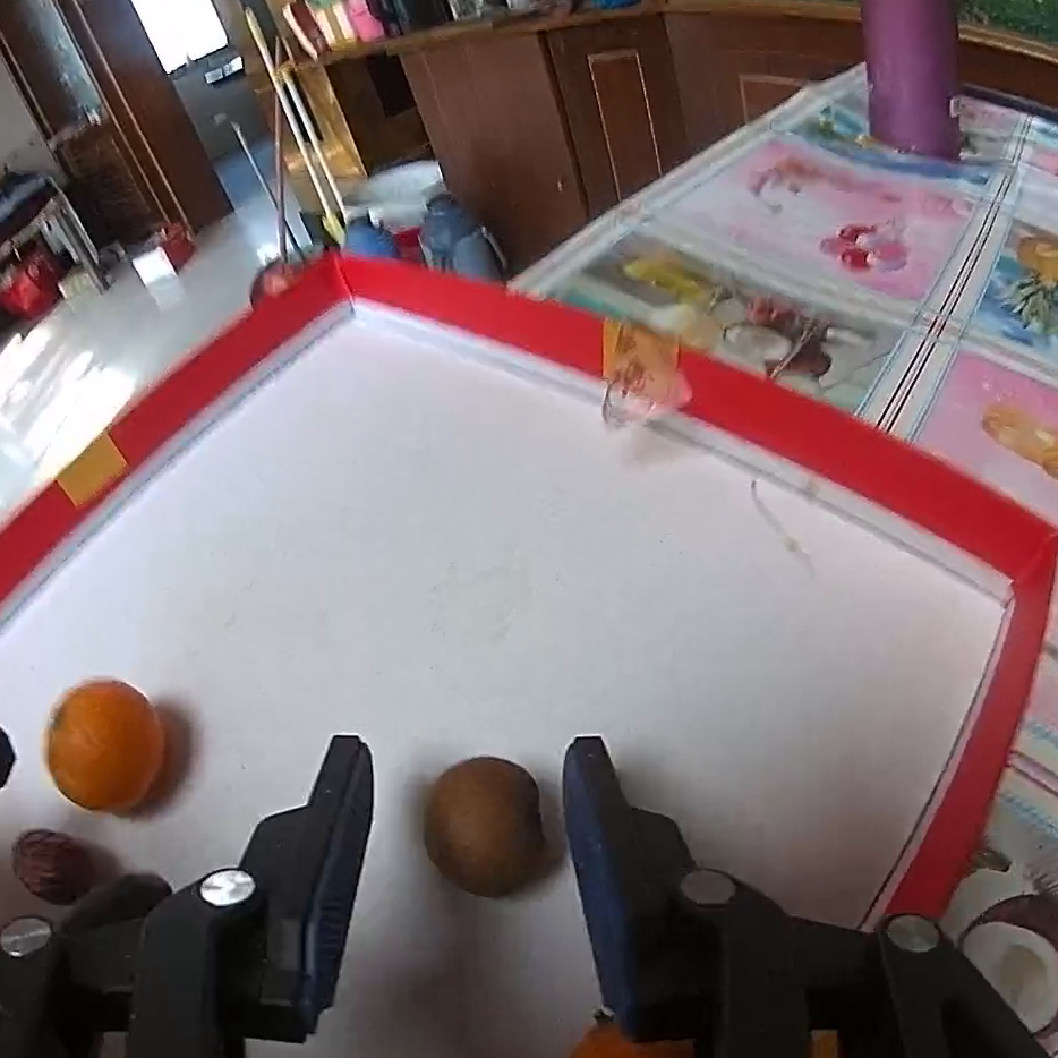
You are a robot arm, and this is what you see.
- Which half of the photo, left or right, would you crop off to get rid of the part of the tray at (816, 444)?
- Right.
- Suppose the photo fades out column by column, beginning on the right. Is the tray at (816, 444) gone before the middle of the picture?
- Yes.
